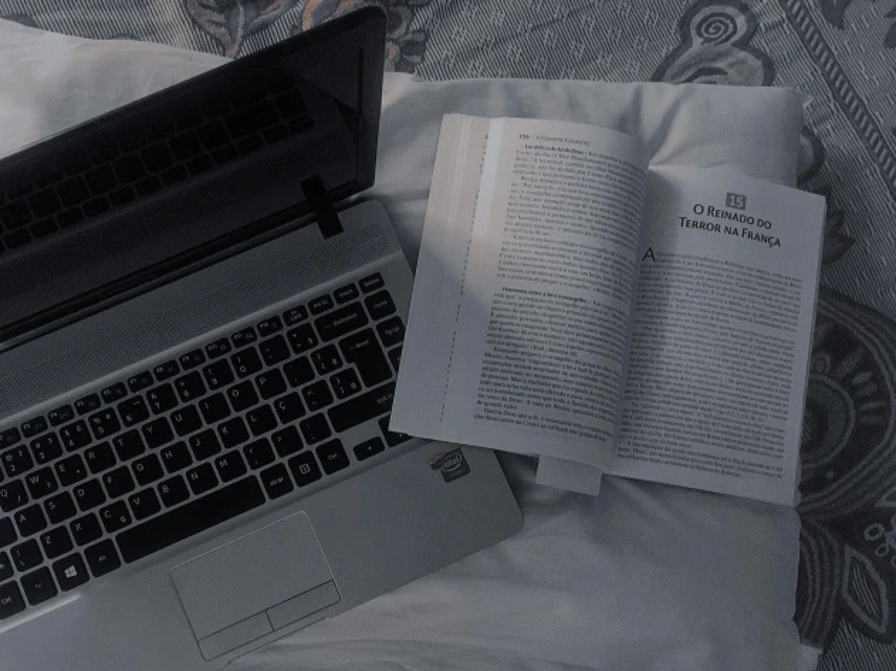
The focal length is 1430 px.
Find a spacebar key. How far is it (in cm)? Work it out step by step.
Position in the image: (189, 519)
Edge pixels: (119, 551), (260, 487)
Span in the image = √((260 - 119)² + (551 - 487)²) = 155 px
Physical span ≈ 9.5 cm
Depth = focal length × physical span / span in the image = 1430 × 9.5 / 155 = 87.6 cm
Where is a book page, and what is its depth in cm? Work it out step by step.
Position in the image: (533, 295)
Edge pixels: (496, 446), (575, 125)
Span in the image = √((575 - 496)² + (446 - 125)²) = 331 px
Physical span ≈ 21.3 cm
Depth = focal length × physical span / span in the image = 1430 × 21.3 / 331 = 92.0 cm
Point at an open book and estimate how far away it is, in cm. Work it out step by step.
Position in the image: (612, 311)
Edge pixels: (425, 239), (804, 383)
Span in the image = √((804 - 425)² + (383 - 239)²) = 405 px
Physical span ≈ 26.3 cm
Depth = focal length × physical span / span in the image = 1430 × 26.3 / 405 = 92.9 cm
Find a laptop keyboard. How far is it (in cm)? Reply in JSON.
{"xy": [176, 447], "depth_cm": 87.9}
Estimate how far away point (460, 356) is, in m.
0.915
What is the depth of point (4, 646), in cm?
86.7
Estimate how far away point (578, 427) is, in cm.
90.1
